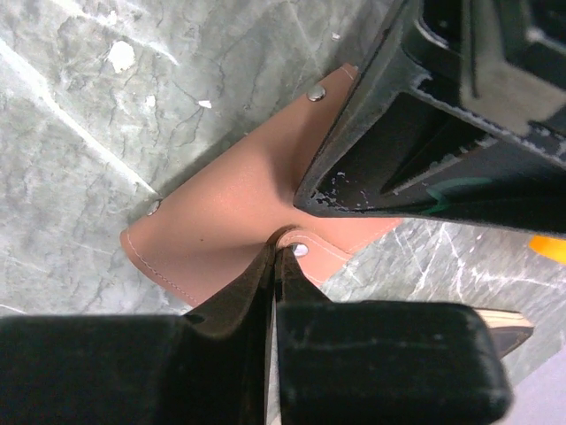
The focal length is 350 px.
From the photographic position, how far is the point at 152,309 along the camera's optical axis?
0.166 m

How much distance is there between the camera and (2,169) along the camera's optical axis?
11.0 cm

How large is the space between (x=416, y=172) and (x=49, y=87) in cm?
10.8

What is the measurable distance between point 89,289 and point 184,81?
0.097 metres

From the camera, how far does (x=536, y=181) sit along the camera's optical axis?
83 millimetres

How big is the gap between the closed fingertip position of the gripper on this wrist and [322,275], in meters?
0.027

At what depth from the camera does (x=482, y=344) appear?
32mm

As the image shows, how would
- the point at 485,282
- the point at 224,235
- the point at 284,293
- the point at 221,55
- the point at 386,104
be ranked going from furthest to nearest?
the point at 485,282 → the point at 224,235 → the point at 221,55 → the point at 284,293 → the point at 386,104

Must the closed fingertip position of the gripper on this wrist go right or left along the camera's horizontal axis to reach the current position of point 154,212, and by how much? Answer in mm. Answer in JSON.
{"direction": "left", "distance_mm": 47}

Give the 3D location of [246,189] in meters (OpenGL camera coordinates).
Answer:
(-0.016, 0.008, -0.129)

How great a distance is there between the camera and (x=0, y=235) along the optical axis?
0.122m

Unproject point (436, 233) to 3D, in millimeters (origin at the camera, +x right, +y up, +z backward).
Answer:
(89, -14, -210)

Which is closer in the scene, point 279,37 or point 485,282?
point 279,37

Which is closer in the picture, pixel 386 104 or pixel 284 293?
pixel 386 104

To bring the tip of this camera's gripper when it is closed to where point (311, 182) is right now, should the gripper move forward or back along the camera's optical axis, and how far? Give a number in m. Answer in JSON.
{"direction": "back", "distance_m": 0.037}

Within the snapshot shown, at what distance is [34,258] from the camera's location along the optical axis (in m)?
0.131

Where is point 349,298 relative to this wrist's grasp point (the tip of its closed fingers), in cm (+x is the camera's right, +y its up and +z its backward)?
(4.1, -3.9, -6.7)

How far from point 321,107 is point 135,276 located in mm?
106

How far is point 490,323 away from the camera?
0.918 feet

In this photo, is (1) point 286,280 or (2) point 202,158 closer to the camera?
(1) point 286,280

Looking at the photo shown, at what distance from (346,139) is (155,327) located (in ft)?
0.211

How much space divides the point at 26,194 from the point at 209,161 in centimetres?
6.2

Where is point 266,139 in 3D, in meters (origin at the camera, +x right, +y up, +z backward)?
(-0.008, 0.025, -0.126)

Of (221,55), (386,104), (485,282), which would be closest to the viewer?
(386,104)

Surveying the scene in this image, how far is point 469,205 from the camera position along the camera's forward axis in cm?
9.7

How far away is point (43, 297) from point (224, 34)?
0.126m

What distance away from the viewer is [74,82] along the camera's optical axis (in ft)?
0.341
